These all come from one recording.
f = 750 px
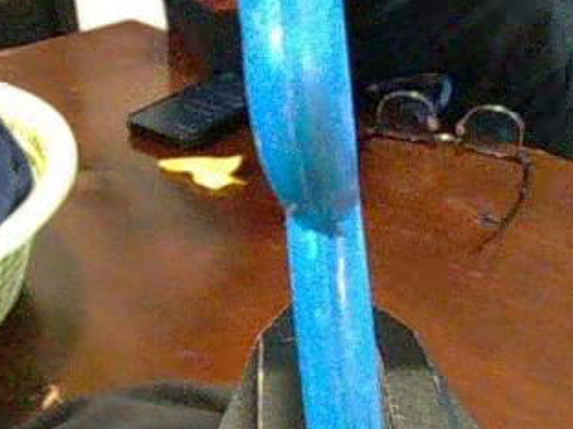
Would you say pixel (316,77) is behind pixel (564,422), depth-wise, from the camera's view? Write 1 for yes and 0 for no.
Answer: 0
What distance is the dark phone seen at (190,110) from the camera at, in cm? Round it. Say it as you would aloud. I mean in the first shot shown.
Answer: sixty-three centimetres
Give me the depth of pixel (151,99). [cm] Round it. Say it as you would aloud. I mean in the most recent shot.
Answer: sixty-eight centimetres
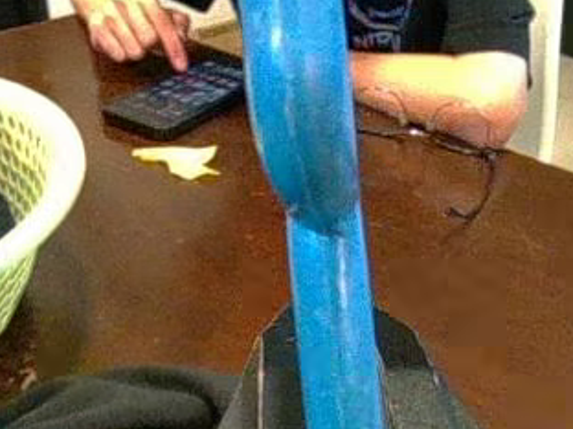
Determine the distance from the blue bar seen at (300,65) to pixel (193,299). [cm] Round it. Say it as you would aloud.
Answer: thirty-six centimetres
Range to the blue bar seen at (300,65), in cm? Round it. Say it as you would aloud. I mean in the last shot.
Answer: six centimetres
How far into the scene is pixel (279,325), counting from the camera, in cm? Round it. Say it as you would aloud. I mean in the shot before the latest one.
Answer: nine centimetres
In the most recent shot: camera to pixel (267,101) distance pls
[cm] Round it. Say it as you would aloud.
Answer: six centimetres
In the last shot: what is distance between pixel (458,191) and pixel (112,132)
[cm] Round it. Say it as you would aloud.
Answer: twenty-eight centimetres
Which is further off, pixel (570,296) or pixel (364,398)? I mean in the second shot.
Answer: pixel (570,296)
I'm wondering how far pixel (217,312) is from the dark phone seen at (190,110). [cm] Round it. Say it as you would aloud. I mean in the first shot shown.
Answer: twenty-seven centimetres
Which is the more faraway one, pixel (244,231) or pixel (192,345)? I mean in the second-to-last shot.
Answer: pixel (244,231)
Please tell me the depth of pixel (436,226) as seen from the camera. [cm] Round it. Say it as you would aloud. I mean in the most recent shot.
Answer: fifty centimetres
